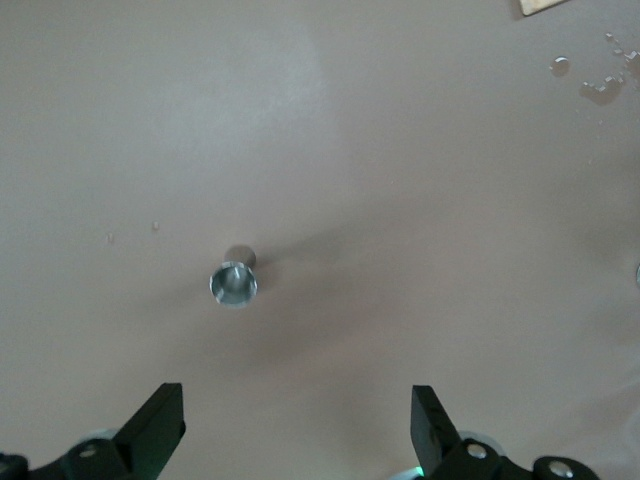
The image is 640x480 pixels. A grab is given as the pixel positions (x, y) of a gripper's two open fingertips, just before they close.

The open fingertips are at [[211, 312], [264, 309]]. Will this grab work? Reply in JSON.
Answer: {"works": false, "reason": "misses"}

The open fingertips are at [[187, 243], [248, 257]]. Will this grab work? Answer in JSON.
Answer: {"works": false, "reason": "slips"}

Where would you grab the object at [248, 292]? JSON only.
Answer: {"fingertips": [[204, 278], [264, 287]]}

